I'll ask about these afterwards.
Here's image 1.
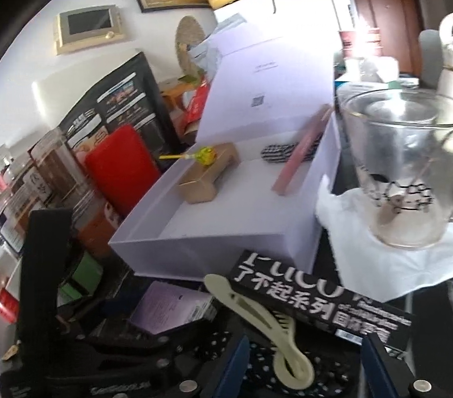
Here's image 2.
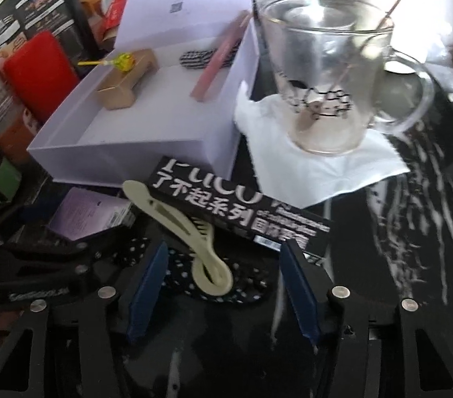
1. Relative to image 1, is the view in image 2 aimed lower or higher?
lower
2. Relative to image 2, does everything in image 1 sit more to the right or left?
right
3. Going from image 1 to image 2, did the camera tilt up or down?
down
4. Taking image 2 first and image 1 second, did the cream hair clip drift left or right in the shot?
right
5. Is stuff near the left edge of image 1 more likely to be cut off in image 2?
yes
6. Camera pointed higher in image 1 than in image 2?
yes
